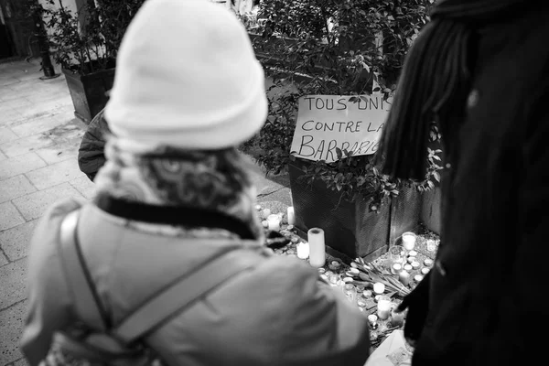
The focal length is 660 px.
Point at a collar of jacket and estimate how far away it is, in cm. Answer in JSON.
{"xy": [173, 215], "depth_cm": 106.3}
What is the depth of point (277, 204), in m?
2.969
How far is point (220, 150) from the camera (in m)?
1.085
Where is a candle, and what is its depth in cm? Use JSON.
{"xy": [317, 247], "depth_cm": 233.1}
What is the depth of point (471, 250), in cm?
117.6
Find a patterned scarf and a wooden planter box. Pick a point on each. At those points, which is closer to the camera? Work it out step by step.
Patterned scarf: pixel (178, 184), depth ≈ 105.8 cm
Wooden planter box: pixel (351, 218), depth ≈ 228.0 cm
Comparison: 105.8 < 228.0
Closer to the camera: patterned scarf
